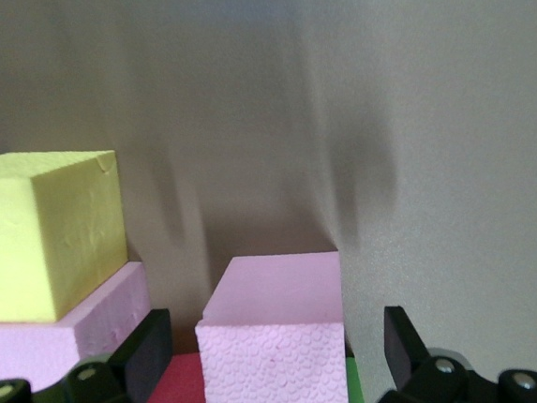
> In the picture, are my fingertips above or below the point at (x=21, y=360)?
above
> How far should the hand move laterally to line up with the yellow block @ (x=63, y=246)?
92 millimeters to the left
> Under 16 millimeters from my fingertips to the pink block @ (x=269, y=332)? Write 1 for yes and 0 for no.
0
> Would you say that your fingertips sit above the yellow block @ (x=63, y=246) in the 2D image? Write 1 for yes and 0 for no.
0
